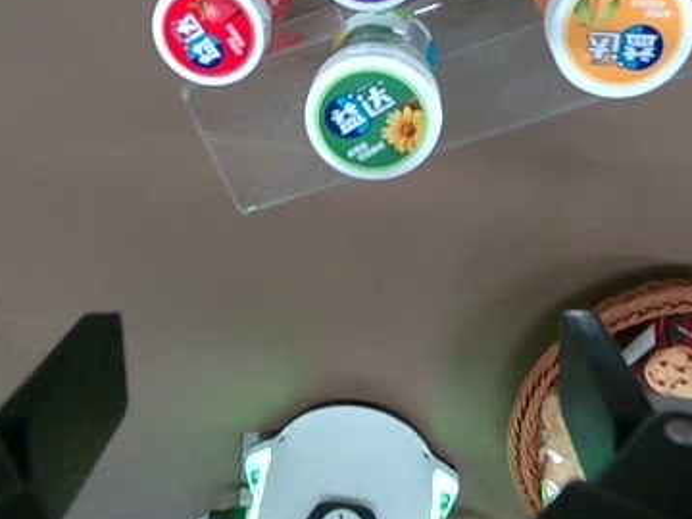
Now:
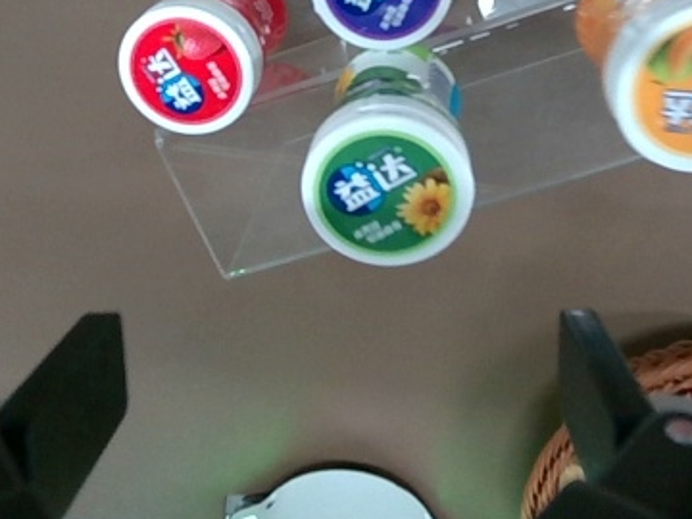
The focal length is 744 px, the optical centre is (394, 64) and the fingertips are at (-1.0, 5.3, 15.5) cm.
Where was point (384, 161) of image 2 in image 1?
[370, 92]
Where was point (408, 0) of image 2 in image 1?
out of view
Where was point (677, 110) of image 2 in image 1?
[599, 47]
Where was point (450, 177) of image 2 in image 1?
[423, 105]
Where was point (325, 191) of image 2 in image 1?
[324, 118]
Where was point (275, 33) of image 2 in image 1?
[282, 4]
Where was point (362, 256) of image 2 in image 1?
[354, 171]
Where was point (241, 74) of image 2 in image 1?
[254, 33]
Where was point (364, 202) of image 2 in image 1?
[354, 127]
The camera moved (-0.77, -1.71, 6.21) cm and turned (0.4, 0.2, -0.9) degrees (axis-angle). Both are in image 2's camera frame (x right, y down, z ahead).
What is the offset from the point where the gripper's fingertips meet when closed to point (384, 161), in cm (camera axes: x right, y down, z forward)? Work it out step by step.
Same point in image 1: (370, 92)
Lens distortion: small
Corrected for the turn = (370, 92) rotated by (-0.4, -0.2, 0.9) degrees = (367, 97)
Disparity in y = 97 - 161 = -64 px
Pixels from centre = 97 - 64 = 33 px
Depth = (focal length * move down - pixels from centre * move ahead) / disparity = (744 * (-1.71) - 33 * 6.21) / (-64) = (-1272.24 - 204.93) / (-64) = -1477.17 / (-64) = 23.1 cm
Right of the camera = (x - centre x) * depth / focal length = (384 - 394) * 23.1 / 744 = -0.3 cm
Down from the camera = (y - centre y) * depth / focal length = (161 - 64) * 23.1 / 744 = 3.0 cm
Offset = (right, down, depth) - fingertips = (-0.3, 3.0, 23.1) - (-1.0, 5.3, 15.5) = (0.7, -2.3, 7.6) cm
Would closing now pinch that exact spot? no
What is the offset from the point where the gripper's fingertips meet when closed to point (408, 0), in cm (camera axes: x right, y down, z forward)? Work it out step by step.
Same point in image 1: out of view, so can't triangulate
Estimated depth ~ 27.9 cm
Right of the camera = (x - centre x) * depth / focal length = (408 - 394) * 27.9 / 744 = 0.5 cm
Down from the camera = (y - centre y) * depth / focal length = (0 - 64) * 27.9 / 744 = -2.4 cm
Offset = (right, down, depth) - fingertips = (0.5, -2.4, 27.9) - (-1.0, 5.3, 15.5) = (1.5, -7.7, 12.4) cm
Would closing now pinch that exact spot? no
